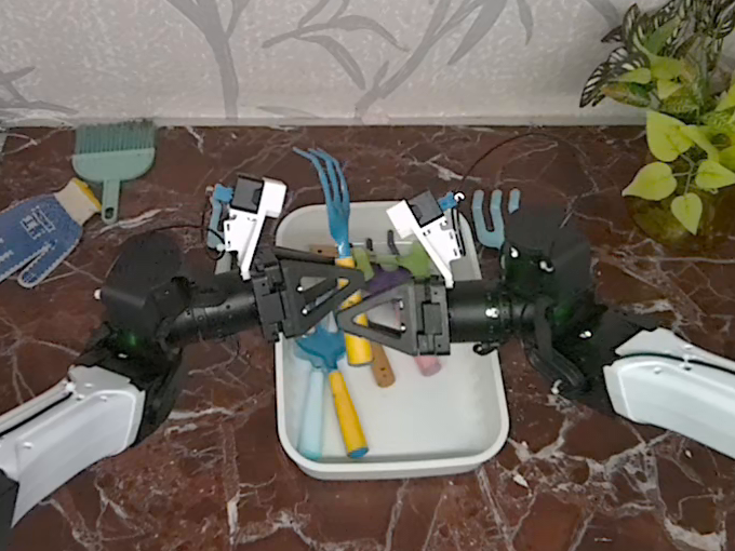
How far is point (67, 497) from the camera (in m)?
0.873
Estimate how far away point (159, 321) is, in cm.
66.7
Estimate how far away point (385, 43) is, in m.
1.164
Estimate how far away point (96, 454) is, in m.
0.599
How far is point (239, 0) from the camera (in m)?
1.104
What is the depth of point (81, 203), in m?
1.126
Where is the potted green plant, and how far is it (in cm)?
(720, 128), 90.2 cm
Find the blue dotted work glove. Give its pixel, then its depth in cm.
(40, 231), 109.9 cm
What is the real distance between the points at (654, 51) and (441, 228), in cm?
47.7
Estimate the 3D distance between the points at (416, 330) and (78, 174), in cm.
66.0
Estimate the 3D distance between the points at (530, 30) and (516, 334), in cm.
58.8
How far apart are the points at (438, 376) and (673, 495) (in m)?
0.284
